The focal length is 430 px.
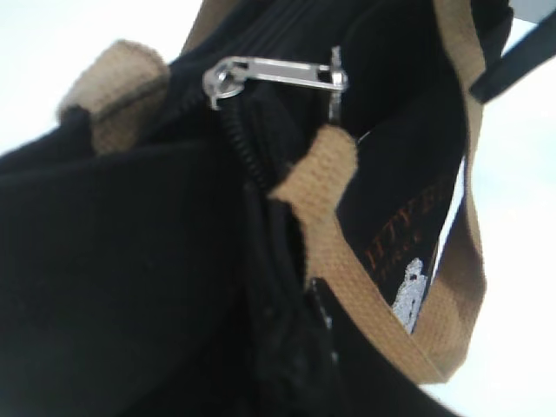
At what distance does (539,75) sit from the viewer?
37.0cm

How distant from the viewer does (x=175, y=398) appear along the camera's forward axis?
0.065 meters

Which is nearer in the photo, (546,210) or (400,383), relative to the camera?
(400,383)

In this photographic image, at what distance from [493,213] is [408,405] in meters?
0.251

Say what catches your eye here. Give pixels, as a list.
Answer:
- zipper [248,152]

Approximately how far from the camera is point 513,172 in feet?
0.996

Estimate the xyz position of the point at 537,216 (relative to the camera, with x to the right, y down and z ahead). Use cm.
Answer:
(16.8, 1.5, 27.9)

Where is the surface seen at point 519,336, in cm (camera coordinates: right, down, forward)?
(13.0, 7.7, 23.3)

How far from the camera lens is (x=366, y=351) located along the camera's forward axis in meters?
0.080

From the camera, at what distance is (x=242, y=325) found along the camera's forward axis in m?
0.089

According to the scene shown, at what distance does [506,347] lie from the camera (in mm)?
230

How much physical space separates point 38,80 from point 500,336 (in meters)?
0.416

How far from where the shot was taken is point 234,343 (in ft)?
0.269

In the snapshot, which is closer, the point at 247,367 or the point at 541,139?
the point at 247,367

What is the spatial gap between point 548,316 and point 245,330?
0.221 metres

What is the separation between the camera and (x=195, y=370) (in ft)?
0.243

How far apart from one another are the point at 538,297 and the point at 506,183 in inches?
3.32

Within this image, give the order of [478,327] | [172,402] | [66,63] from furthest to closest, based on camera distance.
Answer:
[66,63] → [478,327] → [172,402]
